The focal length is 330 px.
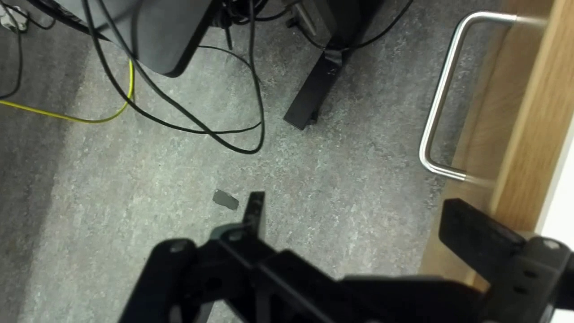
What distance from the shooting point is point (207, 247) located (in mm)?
117

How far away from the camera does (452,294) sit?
9.0 centimetres

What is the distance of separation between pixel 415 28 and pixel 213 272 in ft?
3.325

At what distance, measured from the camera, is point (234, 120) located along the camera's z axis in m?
1.146

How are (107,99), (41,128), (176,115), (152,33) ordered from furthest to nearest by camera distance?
(41,128)
(107,99)
(176,115)
(152,33)

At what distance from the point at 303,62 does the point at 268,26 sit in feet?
0.595

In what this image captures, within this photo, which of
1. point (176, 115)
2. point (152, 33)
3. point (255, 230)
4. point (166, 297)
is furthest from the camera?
point (176, 115)

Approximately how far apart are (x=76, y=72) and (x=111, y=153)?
1.330ft

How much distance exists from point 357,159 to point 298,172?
7.60 inches

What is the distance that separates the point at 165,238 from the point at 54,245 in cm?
59.0

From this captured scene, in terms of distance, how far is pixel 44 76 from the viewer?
146.8 cm

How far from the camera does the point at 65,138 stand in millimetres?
1426

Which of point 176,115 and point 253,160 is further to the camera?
point 176,115

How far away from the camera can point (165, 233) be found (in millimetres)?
1238

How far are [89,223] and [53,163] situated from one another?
331mm

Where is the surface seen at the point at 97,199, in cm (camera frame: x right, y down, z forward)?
(-78.5, 15.4, 135.2)

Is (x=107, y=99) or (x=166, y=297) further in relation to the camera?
(x=107, y=99)

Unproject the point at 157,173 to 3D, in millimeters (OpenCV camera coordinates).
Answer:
(-496, 45, 1250)

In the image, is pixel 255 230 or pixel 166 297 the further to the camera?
pixel 255 230

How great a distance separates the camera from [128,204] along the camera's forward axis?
1.296 m

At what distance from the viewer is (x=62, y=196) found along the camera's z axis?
55.93 inches

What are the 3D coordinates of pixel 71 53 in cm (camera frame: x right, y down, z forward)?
(-93.2, -46.8, 141.7)

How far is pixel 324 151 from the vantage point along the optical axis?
1034 mm
